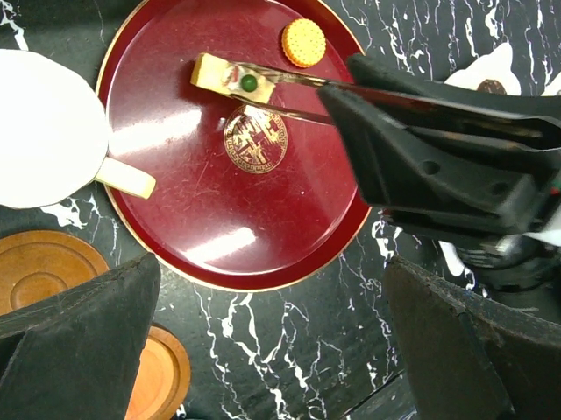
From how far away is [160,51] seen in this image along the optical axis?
13.07 inches

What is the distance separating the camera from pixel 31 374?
70 millimetres

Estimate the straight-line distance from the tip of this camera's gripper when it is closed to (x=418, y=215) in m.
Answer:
0.12

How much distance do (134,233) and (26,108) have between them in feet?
0.45

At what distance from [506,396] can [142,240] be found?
0.969ft

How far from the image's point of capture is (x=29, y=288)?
0.29 metres

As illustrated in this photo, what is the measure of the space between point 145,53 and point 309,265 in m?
0.26

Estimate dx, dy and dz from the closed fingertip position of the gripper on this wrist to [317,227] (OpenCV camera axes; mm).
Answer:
(45, 0, 276)

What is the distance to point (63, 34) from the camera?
0.30 meters

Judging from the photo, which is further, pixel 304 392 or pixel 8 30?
pixel 304 392

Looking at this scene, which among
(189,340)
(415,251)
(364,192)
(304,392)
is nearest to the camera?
(364,192)

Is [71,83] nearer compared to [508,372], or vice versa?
[508,372]

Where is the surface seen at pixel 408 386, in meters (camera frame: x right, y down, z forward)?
(0.179, 0.248, 0.528)

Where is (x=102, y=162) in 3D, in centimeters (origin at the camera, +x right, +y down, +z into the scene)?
(-10.3, -2.8, 21.9)

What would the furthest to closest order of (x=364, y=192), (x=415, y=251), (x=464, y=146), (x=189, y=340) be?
(x=415, y=251), (x=189, y=340), (x=364, y=192), (x=464, y=146)

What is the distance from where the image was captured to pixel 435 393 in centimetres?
10.1

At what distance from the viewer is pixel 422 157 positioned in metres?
0.19

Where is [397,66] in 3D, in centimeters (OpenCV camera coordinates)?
(14.5, -17.7, 47.0)

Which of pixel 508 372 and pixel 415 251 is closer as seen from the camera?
pixel 508 372

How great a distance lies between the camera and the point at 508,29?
571 millimetres

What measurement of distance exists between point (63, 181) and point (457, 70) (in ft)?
1.68

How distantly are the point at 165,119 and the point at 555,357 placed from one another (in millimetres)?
332

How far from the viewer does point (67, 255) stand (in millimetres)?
303

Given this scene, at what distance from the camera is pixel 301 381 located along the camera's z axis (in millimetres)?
437

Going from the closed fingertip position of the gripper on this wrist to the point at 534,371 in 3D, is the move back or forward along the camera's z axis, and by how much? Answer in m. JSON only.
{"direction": "back", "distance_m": 0.086}

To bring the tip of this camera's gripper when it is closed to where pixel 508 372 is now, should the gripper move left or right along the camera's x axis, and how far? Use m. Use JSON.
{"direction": "right", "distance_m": 0.046}

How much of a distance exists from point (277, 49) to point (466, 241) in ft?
0.92
